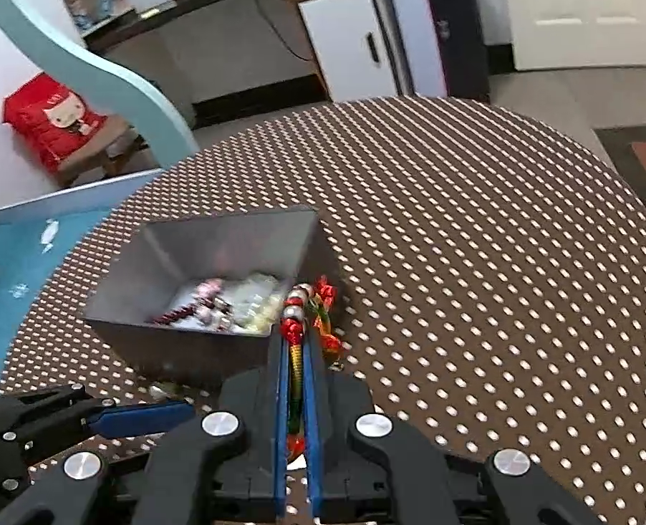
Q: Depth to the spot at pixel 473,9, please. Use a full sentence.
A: The range from the camera to the spot at pixel 473,9 is 1.42 m.
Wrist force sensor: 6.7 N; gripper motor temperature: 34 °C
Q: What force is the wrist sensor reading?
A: 6.7 N
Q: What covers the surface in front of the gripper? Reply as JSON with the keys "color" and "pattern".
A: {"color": "brown", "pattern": "small white dots"}
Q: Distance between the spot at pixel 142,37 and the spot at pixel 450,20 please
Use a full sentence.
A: The estimated distance from the spot at pixel 450,20 to the spot at pixel 142,37 is 1.61 m.
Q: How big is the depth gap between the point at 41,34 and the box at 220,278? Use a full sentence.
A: From the viewpoint, the point at 41,34 is farther than the box at 220,278 by approximately 0.38 m.
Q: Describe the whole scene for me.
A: A black gripper with blue-lined jaws holds a colorful beaded string above a surface covered in a dotted brown cloth. Next to it is an open dark grey box with beaded items and clear plastic inside. Behind are a light blue curved panel, a red cushion, a white cabinet and a white door.
